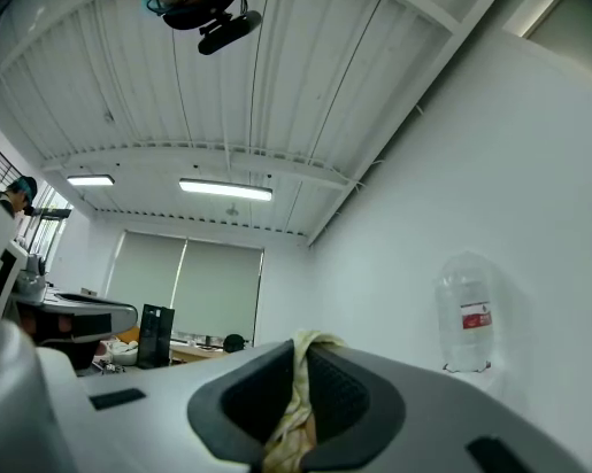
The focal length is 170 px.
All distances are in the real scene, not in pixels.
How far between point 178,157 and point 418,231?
2762 millimetres

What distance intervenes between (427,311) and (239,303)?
3.395 metres

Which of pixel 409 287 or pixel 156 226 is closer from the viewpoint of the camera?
pixel 409 287

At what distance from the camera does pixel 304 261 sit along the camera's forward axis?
3.931 metres

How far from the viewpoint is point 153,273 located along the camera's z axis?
3.291 metres

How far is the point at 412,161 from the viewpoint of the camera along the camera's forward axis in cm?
134.9

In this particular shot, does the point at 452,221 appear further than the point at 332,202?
No

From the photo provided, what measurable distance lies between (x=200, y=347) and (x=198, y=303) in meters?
0.924

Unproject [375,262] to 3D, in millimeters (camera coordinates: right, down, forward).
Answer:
(818, 256, 1671)

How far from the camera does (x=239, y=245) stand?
12.719 ft

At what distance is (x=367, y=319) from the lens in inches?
61.97

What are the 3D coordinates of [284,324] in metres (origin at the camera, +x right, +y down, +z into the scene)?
(-0.242, 1.789, 3.251)

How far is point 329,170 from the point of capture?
2276 mm

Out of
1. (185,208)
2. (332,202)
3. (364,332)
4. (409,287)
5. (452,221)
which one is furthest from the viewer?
(185,208)

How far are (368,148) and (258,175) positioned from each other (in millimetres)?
1518

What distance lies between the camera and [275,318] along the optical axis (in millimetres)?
3277

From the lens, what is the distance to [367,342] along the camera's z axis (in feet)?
4.803

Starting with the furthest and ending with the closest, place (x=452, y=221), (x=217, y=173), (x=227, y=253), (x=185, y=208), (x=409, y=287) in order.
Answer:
(x=227, y=253)
(x=185, y=208)
(x=217, y=173)
(x=409, y=287)
(x=452, y=221)

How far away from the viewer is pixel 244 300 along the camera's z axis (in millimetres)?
3479

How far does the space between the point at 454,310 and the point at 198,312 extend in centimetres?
403.8

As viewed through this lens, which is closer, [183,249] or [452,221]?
[452,221]

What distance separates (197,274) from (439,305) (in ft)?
13.507

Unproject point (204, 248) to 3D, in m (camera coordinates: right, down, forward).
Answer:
(-2.156, 0.250, 3.794)
